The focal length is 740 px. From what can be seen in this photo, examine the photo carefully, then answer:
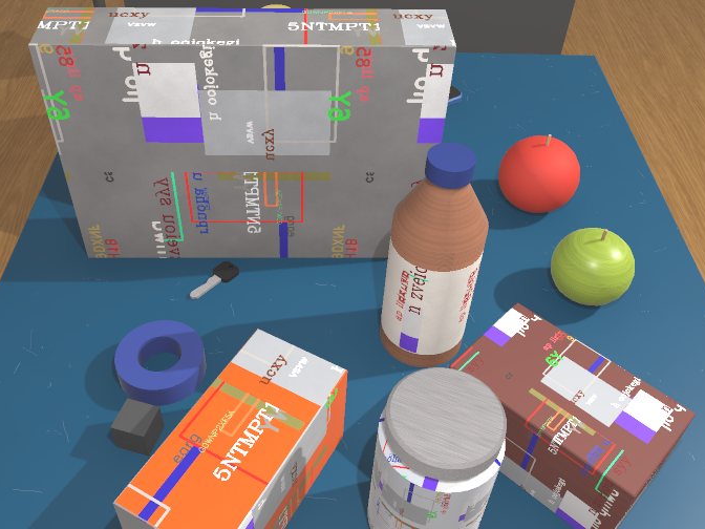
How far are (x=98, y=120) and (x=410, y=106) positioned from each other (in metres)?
0.224

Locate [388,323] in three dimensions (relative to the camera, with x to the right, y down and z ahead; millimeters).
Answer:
(26, 43, 547)

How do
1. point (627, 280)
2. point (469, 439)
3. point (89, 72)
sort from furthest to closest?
1. point (627, 280)
2. point (89, 72)
3. point (469, 439)

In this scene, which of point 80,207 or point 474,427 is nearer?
point 474,427

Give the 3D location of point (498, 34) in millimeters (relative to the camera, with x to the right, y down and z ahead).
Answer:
(202, -318, 1040)

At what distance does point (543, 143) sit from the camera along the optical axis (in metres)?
0.656

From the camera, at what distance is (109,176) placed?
56.1 cm

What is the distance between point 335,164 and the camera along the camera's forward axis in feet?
1.852

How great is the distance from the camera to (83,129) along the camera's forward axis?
530mm

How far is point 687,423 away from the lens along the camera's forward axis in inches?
17.92

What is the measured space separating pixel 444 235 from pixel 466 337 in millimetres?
135

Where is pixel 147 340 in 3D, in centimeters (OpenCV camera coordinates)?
(-15.0, 5.6, 53.7)

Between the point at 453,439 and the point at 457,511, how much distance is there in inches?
1.81

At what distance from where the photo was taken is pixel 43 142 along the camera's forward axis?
7.437ft

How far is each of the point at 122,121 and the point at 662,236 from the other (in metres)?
0.470

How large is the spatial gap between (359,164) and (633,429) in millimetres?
264

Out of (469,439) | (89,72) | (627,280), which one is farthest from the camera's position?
(627,280)

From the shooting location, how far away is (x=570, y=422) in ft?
1.479

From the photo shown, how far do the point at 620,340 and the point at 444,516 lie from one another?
25.7 centimetres

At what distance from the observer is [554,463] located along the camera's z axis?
453 millimetres

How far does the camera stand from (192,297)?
0.592 m

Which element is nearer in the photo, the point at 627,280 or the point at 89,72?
the point at 89,72
